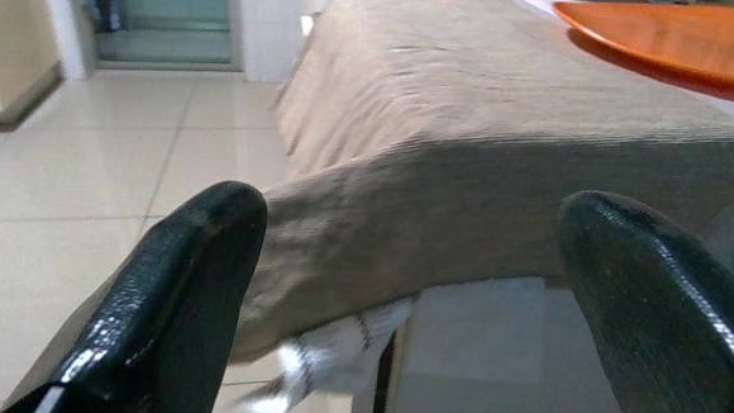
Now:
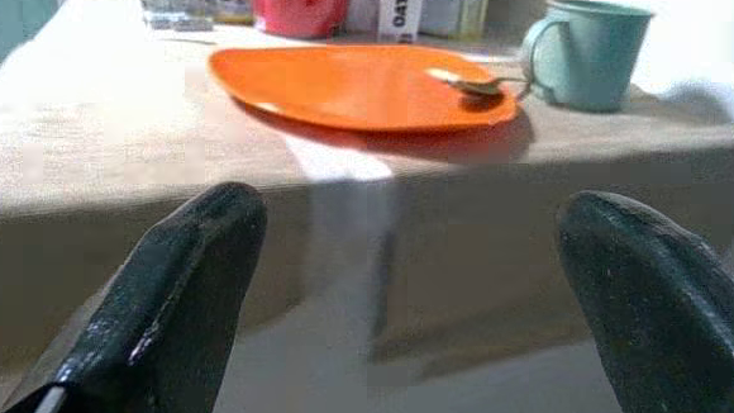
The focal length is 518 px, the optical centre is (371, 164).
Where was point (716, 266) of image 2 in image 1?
on the gripper
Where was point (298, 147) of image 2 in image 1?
[707, 101]
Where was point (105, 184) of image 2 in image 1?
[576, 121]
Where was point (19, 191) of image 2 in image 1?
[510, 121]
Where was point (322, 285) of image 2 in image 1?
[715, 243]
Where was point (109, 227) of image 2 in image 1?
[596, 162]
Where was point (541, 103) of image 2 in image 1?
out of view
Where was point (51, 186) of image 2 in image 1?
[532, 119]
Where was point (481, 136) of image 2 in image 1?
out of view
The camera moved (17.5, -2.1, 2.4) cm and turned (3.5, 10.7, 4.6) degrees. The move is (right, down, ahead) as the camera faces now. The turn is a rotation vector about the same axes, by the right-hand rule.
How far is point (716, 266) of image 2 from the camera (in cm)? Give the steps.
Same point in image 1: it moves with the camera, so can't triangulate
Estimated depth ≈ 6.8 cm
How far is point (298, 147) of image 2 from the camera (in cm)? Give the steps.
Same point in image 1: (707, 101)
Lens distortion: small
Corrected for the turn = (707, 101) rotated by (-3.5, -10.7, -4.6) degrees = (577, 117)
Disparity in x = 577 - 298 = 279 px
Pixels from centre = 577 - 371 = 206 px
Depth = (focal length * move right - pixels from centre * move ahead) / disparity = (518 * 17.5 - 206 * 2.4) / 279 = (9065 - 494.4) / 279 = 8570.6 / 279 = 30.7 cm
